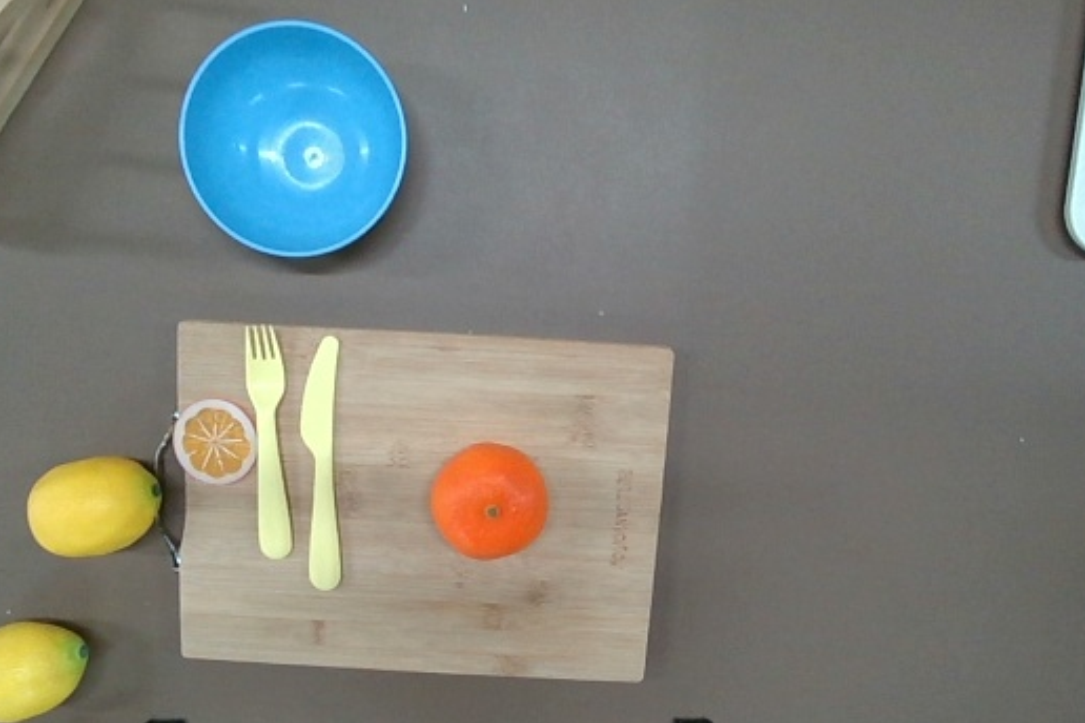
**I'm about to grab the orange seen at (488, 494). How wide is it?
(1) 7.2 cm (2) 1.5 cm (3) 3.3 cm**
(1)

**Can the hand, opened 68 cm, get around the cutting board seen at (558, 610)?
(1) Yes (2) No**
(1)

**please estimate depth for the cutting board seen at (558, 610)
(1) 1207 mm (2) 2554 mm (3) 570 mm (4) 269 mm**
(3)

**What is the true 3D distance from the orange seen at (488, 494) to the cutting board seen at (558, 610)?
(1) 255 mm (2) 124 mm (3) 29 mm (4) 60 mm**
(2)

